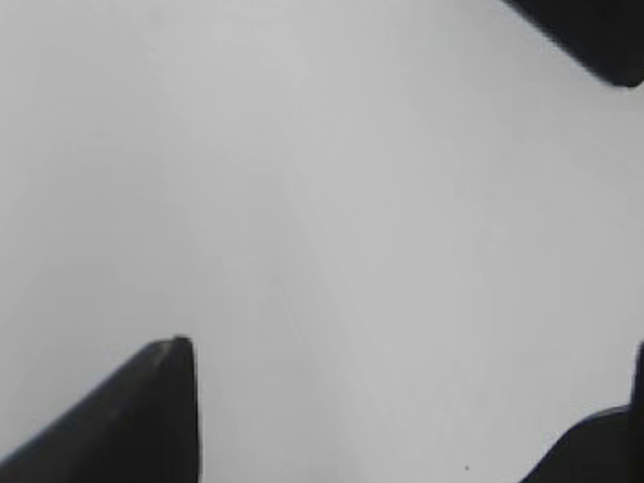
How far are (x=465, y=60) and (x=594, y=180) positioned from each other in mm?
84

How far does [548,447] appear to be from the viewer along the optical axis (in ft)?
1.109

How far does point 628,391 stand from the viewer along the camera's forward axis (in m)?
0.347

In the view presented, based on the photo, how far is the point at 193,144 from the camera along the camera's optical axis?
39.2cm

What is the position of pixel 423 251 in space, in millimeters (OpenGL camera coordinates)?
(42, -4, -371)

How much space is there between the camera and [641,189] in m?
0.384

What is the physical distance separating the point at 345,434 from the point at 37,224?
5.95 inches

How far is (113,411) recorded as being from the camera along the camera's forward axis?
0.326ft

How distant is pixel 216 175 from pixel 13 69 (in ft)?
0.348

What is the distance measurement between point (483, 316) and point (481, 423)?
0.043 meters

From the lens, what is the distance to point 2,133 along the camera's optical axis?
1.288 ft

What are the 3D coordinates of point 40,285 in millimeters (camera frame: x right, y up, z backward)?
(-109, -17, -363)

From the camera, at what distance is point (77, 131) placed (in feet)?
1.292

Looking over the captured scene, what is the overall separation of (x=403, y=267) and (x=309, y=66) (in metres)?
0.109

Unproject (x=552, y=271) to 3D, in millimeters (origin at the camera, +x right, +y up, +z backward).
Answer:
(96, -13, -367)

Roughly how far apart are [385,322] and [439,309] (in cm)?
2.3

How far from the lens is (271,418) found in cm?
34.1

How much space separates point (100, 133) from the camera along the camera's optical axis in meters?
0.393
